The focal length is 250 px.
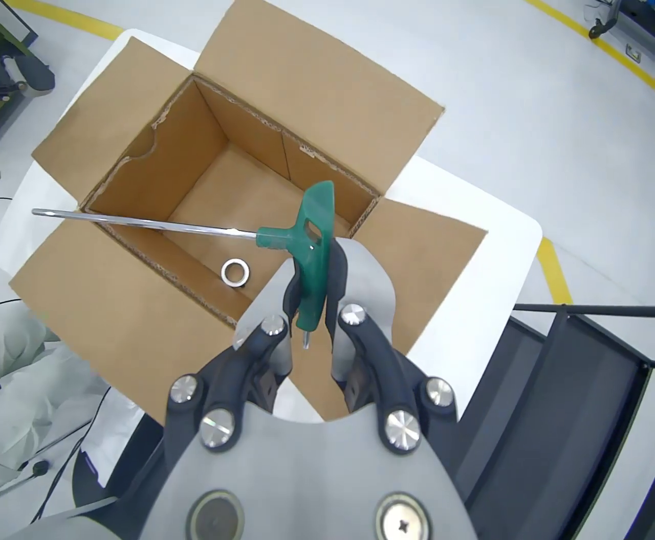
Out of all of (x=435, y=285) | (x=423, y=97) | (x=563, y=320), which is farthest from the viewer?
(x=563, y=320)

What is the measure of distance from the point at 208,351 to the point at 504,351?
1107mm

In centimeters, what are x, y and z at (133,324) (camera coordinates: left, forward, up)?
(20.3, 26.5, -7.1)

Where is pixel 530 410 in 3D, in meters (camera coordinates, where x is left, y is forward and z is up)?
(-0.589, 0.606, -0.408)

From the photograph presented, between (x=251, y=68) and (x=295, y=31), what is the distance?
0.229 feet

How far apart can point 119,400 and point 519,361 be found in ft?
4.502

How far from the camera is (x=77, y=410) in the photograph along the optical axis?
0.624m

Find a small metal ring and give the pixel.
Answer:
(234, 271)

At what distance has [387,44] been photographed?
1.251m

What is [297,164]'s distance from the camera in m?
0.366

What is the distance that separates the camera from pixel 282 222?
0.449m

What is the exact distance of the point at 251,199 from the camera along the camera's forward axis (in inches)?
17.79

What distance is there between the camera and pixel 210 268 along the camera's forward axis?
1.441ft

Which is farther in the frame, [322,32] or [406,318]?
[322,32]

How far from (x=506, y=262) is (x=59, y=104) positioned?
6.711 feet

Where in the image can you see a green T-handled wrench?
(315, 225)

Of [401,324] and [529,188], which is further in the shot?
[529,188]

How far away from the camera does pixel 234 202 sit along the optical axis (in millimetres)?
451

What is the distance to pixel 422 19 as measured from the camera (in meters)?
1.281
